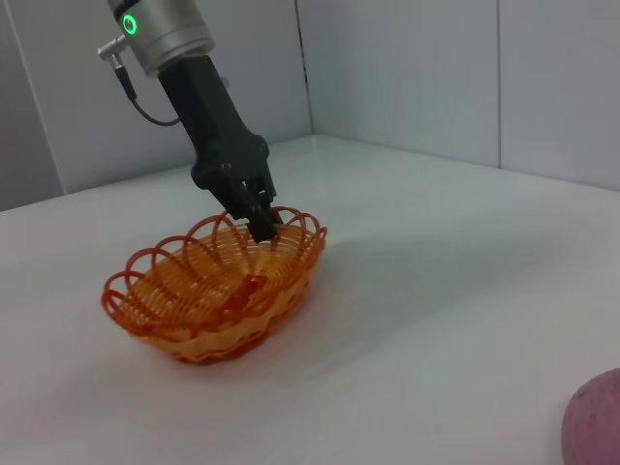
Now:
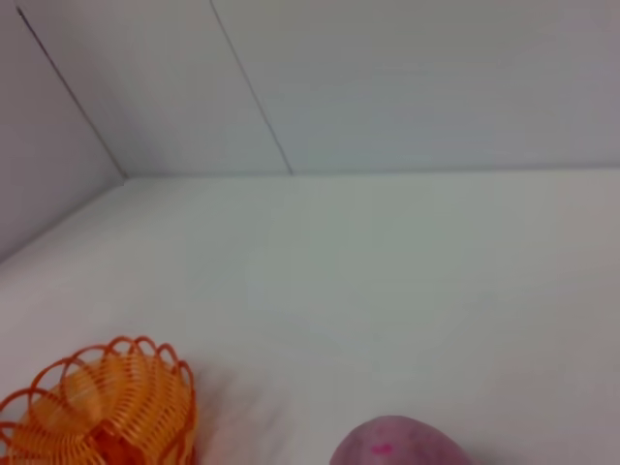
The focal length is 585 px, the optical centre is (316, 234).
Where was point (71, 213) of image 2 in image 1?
hidden
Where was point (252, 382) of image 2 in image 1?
[446, 316]
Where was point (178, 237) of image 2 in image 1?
[367, 188]
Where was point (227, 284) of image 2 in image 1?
[419, 234]
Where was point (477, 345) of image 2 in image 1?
out of view
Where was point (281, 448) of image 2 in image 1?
[480, 378]
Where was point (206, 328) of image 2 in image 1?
[395, 262]
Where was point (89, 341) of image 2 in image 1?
hidden
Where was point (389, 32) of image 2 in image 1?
out of view
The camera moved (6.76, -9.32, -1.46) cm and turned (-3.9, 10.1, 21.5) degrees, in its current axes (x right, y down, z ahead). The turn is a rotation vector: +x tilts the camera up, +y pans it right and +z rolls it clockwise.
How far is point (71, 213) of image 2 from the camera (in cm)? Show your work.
Same point in image 1: hidden, so can't triangulate
Depth by eye ≈ 90.4 cm
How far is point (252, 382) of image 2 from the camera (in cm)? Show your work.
Same point in image 1: (446, 316)
Lens distortion: small
Without the rotation = (446, 316) rotated by (3.9, -10.1, -21.5) degrees = (356, 242)
Shift in y = 242 - 382 = -140 px
Pixels from centre = 242 - 234 = 8 px
Depth = (focal length * move down - pixels from centre * move ahead) / shift = (585 * (-9.32) - 8 * (-1.46)) / (-140) = (-5452.2 - (-11.68)) / (-140) = -5440.52 / (-140) = 38.9 cm
